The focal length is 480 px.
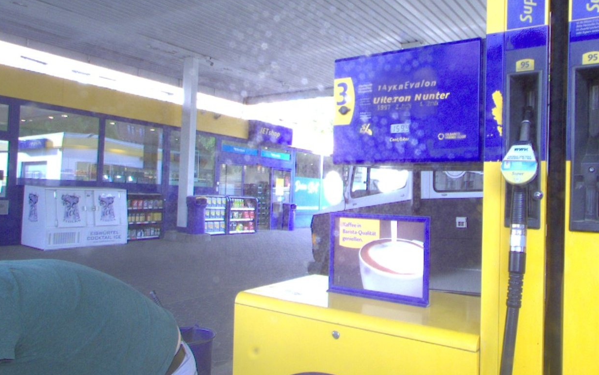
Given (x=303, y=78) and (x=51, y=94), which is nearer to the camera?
(x=51, y=94)

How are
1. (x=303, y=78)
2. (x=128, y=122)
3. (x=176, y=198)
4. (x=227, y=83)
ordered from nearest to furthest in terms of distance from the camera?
(x=128, y=122) < (x=176, y=198) < (x=303, y=78) < (x=227, y=83)

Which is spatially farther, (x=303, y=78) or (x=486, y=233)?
(x=303, y=78)

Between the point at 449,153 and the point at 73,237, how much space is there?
1023cm

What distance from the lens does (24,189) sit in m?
10.2

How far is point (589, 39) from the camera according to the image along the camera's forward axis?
1211mm

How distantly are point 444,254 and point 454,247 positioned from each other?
0.14m

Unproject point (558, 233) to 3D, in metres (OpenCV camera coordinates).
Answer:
(2.59, 0.44, 4.64)

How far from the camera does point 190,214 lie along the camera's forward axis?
12314mm

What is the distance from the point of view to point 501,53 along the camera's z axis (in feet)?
4.51

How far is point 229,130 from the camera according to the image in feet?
48.6

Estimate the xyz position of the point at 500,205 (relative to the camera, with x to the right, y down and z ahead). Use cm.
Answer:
(63, 5, 146)

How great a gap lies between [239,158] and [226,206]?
1780 mm

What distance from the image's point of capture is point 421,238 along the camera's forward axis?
19.1 ft

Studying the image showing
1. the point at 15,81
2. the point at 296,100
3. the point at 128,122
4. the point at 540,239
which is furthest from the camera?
the point at 296,100

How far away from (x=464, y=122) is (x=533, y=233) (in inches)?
162

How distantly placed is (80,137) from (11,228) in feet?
22.9

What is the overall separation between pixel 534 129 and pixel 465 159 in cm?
21

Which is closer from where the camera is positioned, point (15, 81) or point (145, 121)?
point (15, 81)

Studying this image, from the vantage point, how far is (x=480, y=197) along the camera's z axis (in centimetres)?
141

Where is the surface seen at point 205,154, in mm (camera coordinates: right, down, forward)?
(-4017, -1363, 20803)

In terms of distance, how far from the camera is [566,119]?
1101mm

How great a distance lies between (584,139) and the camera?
1415 mm
